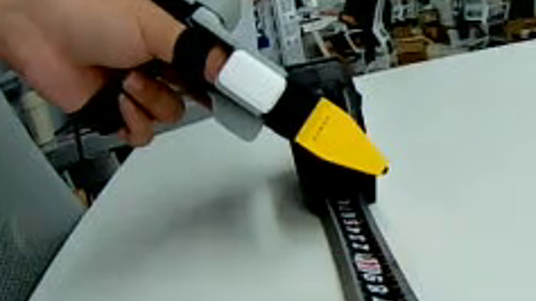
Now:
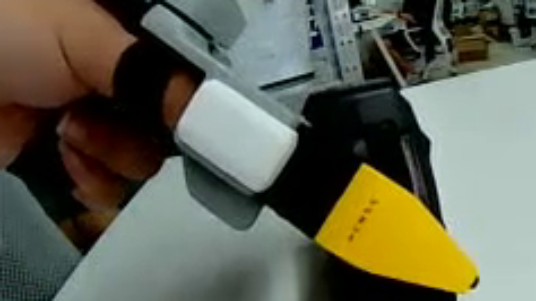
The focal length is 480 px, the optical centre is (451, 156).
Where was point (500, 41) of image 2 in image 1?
[439, 43]
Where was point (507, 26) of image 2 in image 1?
[446, 27]
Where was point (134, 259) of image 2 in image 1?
[136, 203]
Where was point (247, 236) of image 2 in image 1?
[228, 180]
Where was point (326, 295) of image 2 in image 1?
[291, 204]
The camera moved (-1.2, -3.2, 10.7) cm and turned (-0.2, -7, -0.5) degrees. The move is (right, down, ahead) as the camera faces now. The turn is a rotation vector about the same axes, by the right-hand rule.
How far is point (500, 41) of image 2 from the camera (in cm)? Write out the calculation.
Same point in image 1: (439, 43)
Lens distortion: small
With the camera's turn undone = (439, 43) rotated by (0.2, 7, 0.5) degrees = (499, 41)
Shift in x = 499 - 500 = -1 px, too small to triangulate
Depth by eye ≈ 528.6 cm
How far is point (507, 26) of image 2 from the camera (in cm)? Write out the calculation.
Same point in image 1: (446, 27)
Lens distortion: small
With the camera's turn undone = (446, 27) rotated by (0.2, 7, 0.5) degrees = (506, 25)
Shift in x = 506 - 507 = -1 px, too small to triangulate
Depth by eye ≈ 526.5 cm
